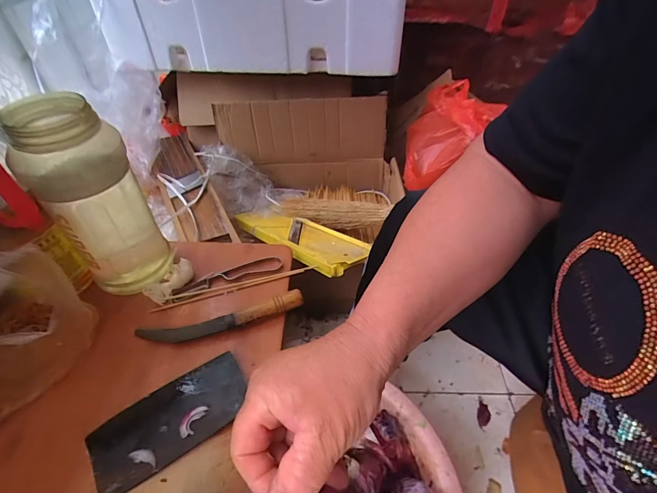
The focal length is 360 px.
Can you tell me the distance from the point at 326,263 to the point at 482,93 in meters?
1.211

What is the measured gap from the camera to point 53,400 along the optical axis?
16.08 inches

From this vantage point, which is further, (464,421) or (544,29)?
(544,29)

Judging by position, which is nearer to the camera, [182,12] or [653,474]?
[653,474]

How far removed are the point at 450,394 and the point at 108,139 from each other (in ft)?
2.291

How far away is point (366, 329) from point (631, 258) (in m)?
0.148

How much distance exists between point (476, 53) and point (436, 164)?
969 millimetres

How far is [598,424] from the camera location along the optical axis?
0.203 metres

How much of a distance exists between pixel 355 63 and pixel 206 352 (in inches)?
22.42

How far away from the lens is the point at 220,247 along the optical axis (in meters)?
0.598

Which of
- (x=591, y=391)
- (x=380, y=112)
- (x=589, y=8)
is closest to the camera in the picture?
(x=591, y=391)

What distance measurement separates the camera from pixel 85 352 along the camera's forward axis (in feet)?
1.468

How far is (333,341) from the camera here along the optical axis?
23.0 cm

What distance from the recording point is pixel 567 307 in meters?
0.222

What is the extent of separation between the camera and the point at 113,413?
1.328 feet

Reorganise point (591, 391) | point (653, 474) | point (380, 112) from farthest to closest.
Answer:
1. point (380, 112)
2. point (591, 391)
3. point (653, 474)

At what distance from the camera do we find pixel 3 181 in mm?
385

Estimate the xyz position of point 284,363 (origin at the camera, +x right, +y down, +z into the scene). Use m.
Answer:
(-0.028, 0.073, 0.220)

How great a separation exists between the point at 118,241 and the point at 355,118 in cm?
55.0

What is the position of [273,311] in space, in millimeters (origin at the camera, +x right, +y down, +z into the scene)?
(-75, 89, 482)

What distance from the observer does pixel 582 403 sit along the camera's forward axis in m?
0.214

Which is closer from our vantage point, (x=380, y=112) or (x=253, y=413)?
(x=253, y=413)

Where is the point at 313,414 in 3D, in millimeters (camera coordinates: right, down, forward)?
(-8, 95, 200)
